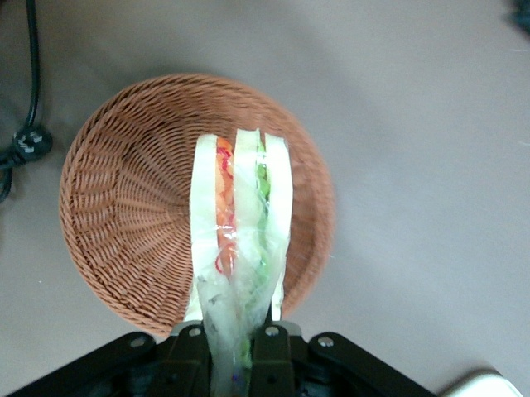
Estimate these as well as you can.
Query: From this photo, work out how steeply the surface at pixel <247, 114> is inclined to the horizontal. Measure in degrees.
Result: 56
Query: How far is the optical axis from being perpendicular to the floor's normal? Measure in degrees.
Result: 79
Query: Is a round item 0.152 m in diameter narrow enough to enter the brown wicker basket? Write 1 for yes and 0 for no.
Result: 1
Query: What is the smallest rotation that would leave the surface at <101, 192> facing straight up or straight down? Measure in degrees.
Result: 56
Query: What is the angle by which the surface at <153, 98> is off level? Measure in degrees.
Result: 60
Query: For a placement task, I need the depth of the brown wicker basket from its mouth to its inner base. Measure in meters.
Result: 0.045
